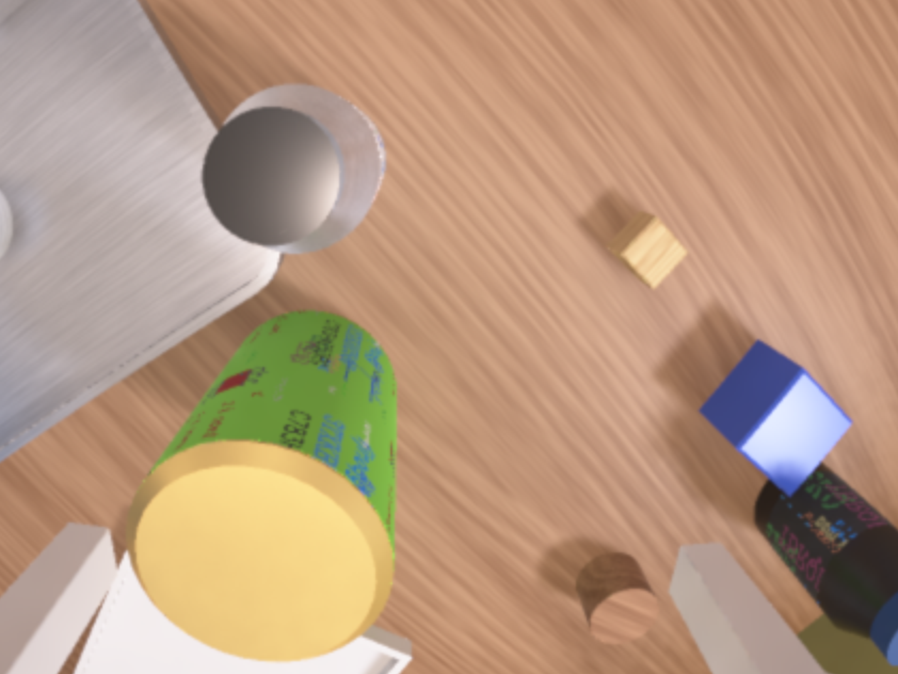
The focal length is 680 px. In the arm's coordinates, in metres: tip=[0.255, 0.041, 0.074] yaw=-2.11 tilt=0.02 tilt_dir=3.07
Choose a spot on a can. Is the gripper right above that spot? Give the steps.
Can: at (278, 495)
Going straight down, the gripper lands at: (398, 318)
Error right in the picture ≈ -0.026 m
Error up in the picture ≈ -0.007 m
Picture right, in the arm's axes = (cos(yaw), sin(yaw)) = (cos(-2.11), sin(-2.11)) = (-0.513, -0.858)
Picture up, in the arm's axes = (-sin(yaw), cos(yaw)) = (0.858, -0.513)
Move = error right × picture right + error up × picture up = -0.026 × (-0.513, -0.858) + (-0.007) × (0.858, -0.513) = (0.007, 0.026) m
Target = tip + move = (0.255, 0.041) + (0.007, 0.026) = (0.262, 0.067) m
Distance to move = √(0.007² + 0.026²) = 0.027 m
Lined up (within 0.02 m)? 0.027 ≥ 0.02, so no
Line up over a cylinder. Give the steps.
Cylinder: at (617, 598)
Going straight down, the gripper lands at: (398, 318)
Error right in the picture ≈ 0.095 m
Error up in the picture ≈ -0.112 m
Picture right, in the arm's axes = (cos(yaw), sin(yaw)) = (cos(-2.11), sin(-2.11)) = (-0.513, -0.858)
Picture up, in the arm's axes = (-sin(yaw), cos(yaw)) = (0.858, -0.513)
Move = error right × picture right + error up × picture up = 0.095 × (-0.513, -0.858) + (-0.112) × (0.858, -0.513) = (-0.145, -0.024) m
Target = tip + move = (0.255, 0.041) + (-0.145, -0.024) = (0.110, 0.017) m
Distance to move = √((-0.145)² + (-0.024)²) = 0.147 m
Lined up before moving (within 0.02 m)? 0.147 ≥ 0.02, so no
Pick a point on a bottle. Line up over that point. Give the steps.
Bottle: at (293, 169)
Going straight down, the gripper lands at: (398, 318)
Error right in the picture ≈ -0.023 m
Error up in the picture ≈ 0.062 m
Picture right, in the arm's axes = (cos(yaw), sin(yaw)) = (cos(-2.11), sin(-2.11)) = (-0.513, -0.858)
Picture up, in the arm's axes = (-sin(yaw), cos(yaw)) = (0.858, -0.513)
Move = error right × picture right + error up × picture up = -0.023 × (-0.513, -0.858) + 0.062 × (0.858, -0.513) = (0.065, -0.012) m
Target = tip + move = (0.255, 0.041) + (0.065, -0.012) = (0.320, 0.029) m
Distance to move = √(0.065² + (-0.012)²) = 0.066 m
Lined up before moving (within 0.02 m)? 0.066 ≥ 0.02, so no
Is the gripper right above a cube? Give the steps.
Cube: at (647, 248)
Going straight down, the gripper lands at: (398, 318)
Error right in the picture ≈ 0.088 m
Error up in the picture ≈ 0.034 m
Picture right, in the arm's axes = (cos(yaw), sin(yaw)) = (cos(-2.11), sin(-2.11)) = (-0.513, -0.858)
Picture up, in the arm's axes = (-sin(yaw), cos(yaw)) = (0.858, -0.513)
Move = error right × picture right + error up × picture up = 0.088 × (-0.513, -0.858) + 0.034 × (0.858, -0.513) = (-0.016, -0.093) m
Target = tip + move = (0.255, 0.041) + (-0.016, -0.093) = (0.239, -0.052) m
Distance to move = √((-0.016)² + (-0.093)²) = 0.094 m
Lined up (within 0.02 m)? 0.094 ≥ 0.02, so no
